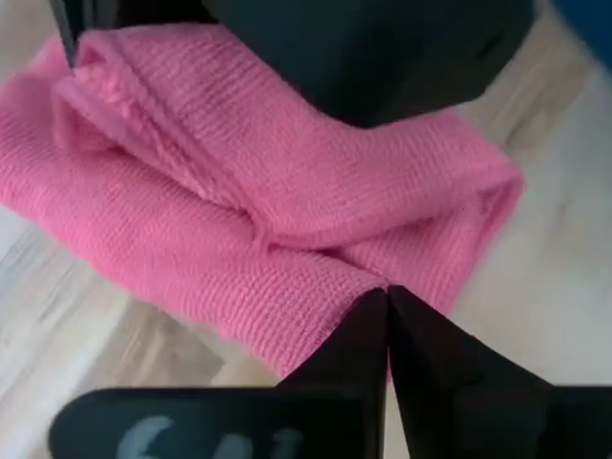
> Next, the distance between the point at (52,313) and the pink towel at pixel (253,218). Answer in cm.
8.5 cm
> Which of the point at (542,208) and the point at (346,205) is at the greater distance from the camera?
the point at (542,208)
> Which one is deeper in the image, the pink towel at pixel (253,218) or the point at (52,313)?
the point at (52,313)
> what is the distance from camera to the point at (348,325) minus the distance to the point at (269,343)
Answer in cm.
-2.6 cm
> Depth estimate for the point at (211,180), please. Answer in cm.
11.8 cm
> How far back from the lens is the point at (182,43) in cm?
11.0 cm
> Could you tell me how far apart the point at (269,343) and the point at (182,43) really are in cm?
8.0 cm
